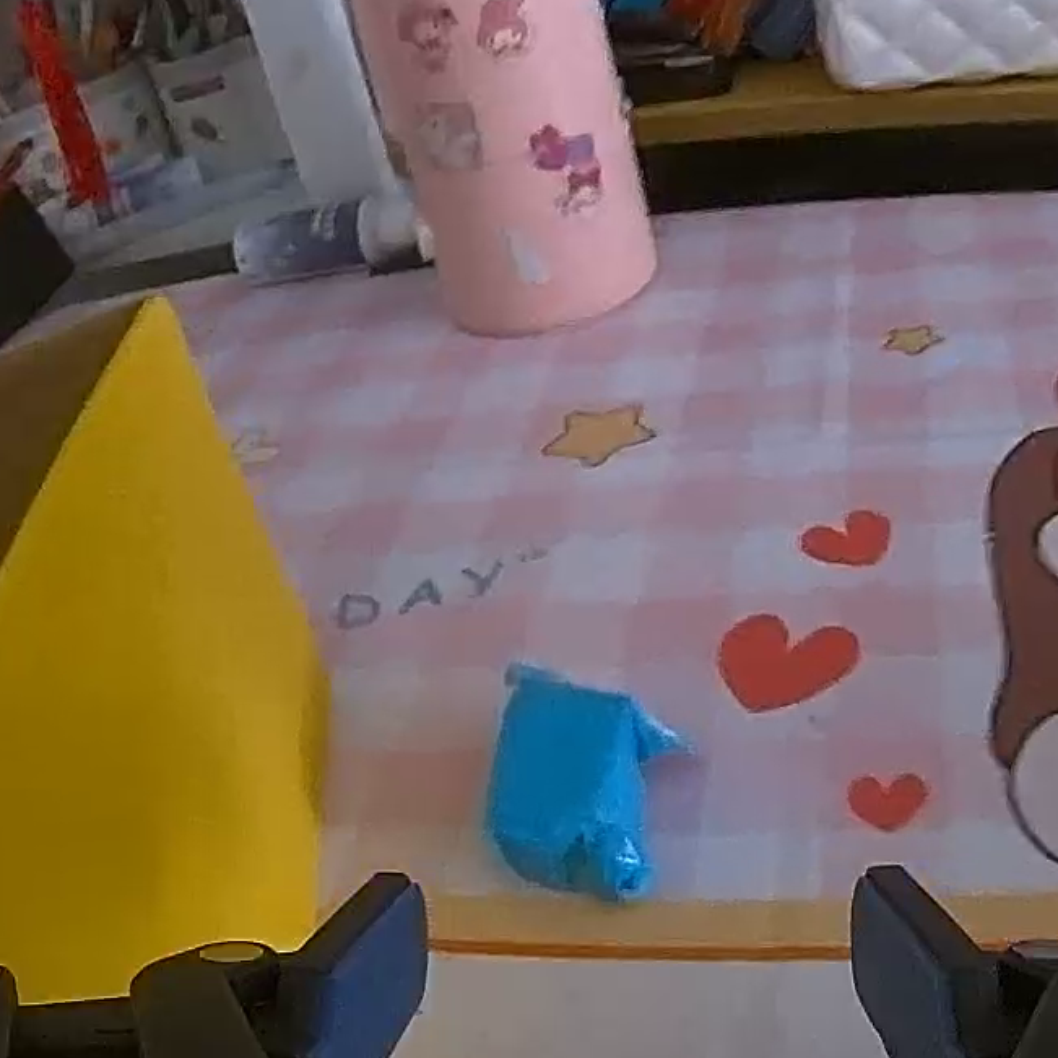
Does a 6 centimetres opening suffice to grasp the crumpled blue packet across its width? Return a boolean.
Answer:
true
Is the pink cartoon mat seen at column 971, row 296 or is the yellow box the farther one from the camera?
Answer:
the pink cartoon mat
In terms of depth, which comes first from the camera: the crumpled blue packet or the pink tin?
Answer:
the crumpled blue packet
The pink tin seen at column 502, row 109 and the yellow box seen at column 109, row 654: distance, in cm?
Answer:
27.8 centimetres
